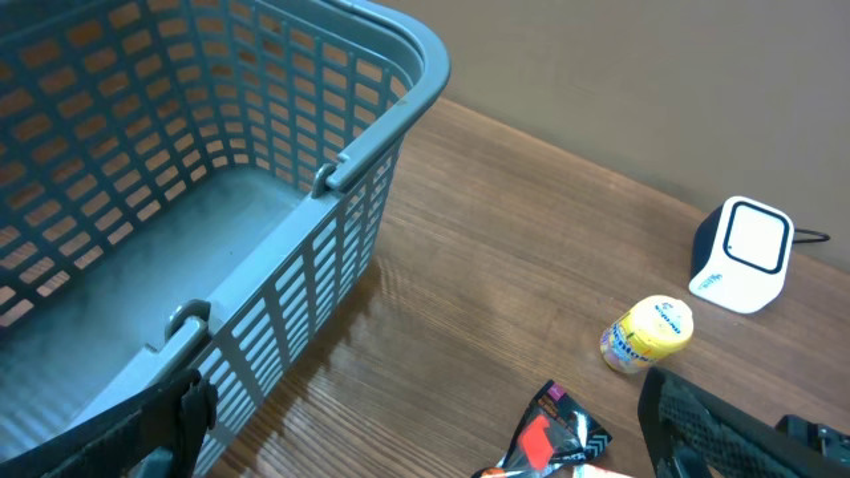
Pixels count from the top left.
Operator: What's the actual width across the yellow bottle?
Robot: 5.4 cm
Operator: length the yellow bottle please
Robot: Approximately 10.5 cm.
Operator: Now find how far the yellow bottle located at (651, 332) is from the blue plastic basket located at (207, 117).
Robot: Looks like 52.3 cm.
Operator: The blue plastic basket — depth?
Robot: It's about 47.8 cm away.
